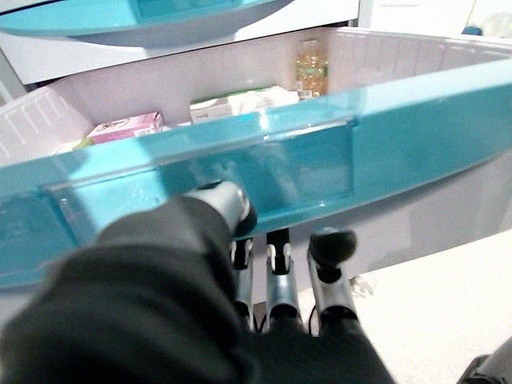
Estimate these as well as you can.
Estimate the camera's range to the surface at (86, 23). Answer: Close to 9.6 inches.
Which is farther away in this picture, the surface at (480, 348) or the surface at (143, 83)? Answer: The surface at (480, 348).
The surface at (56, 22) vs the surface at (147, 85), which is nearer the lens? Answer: I'd say the surface at (56, 22).
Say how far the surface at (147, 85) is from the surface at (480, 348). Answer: They're about 29.9 inches apart.
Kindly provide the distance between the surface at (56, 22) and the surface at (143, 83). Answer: Just about 3.8 inches.
